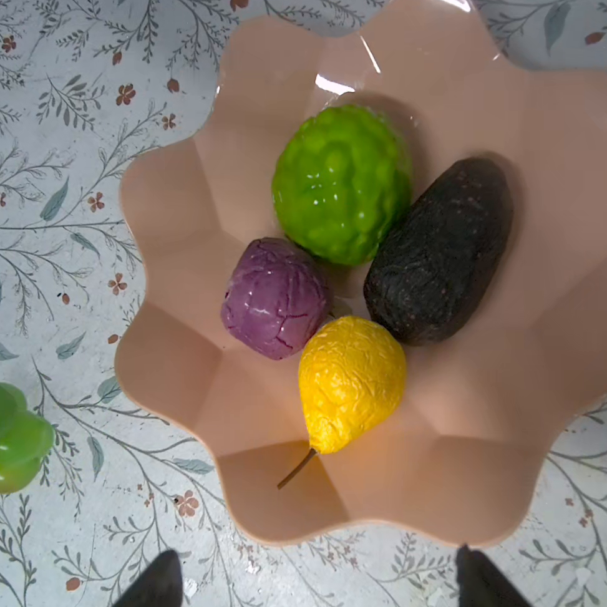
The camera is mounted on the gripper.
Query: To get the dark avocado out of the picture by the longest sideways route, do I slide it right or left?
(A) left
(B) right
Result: (A)
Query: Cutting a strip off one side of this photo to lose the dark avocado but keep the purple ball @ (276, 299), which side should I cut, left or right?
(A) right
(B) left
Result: (A)
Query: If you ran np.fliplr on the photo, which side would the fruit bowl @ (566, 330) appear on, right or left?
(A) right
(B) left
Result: (B)
